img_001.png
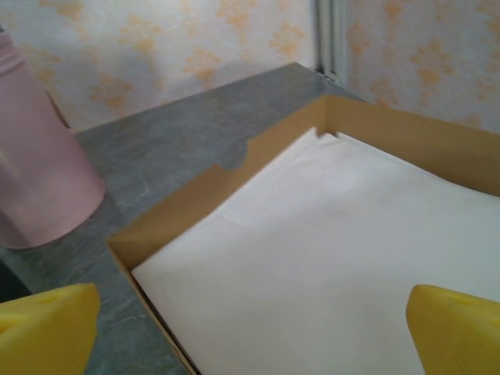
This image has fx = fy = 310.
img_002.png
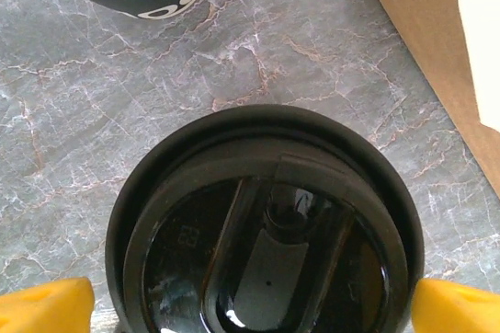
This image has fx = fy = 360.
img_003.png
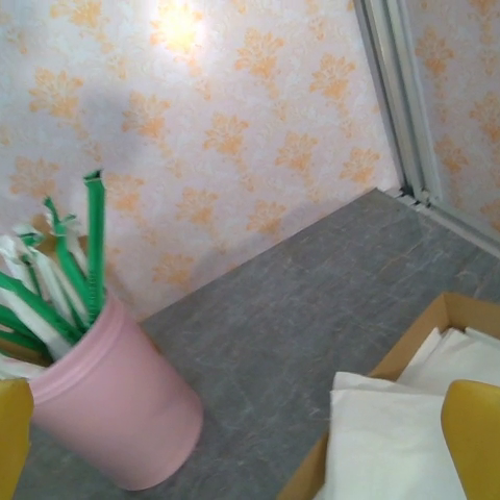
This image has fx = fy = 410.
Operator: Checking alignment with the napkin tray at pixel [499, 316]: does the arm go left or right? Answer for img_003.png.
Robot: right
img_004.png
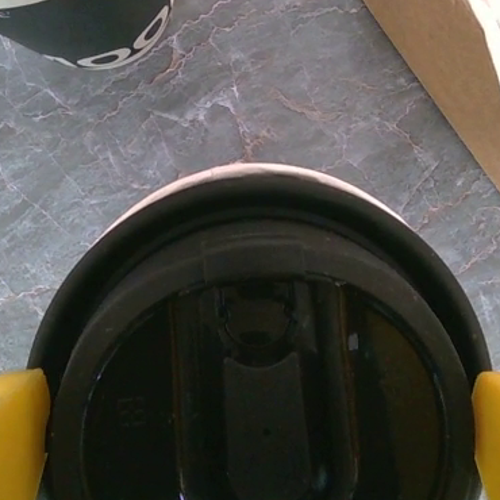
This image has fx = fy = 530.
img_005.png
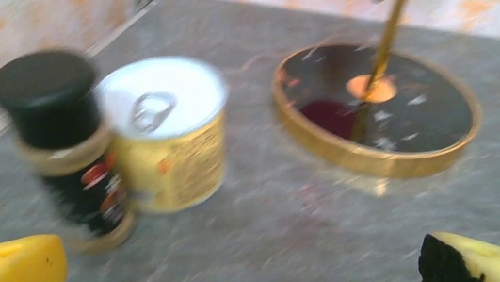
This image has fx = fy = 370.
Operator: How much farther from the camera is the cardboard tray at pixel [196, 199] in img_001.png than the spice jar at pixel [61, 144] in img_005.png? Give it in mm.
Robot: 61 mm
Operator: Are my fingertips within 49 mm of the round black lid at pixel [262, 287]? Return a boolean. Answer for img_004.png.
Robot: true
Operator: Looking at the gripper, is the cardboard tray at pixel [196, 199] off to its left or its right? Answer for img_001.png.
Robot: left
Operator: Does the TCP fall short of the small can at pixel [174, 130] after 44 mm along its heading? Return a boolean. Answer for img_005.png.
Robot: true
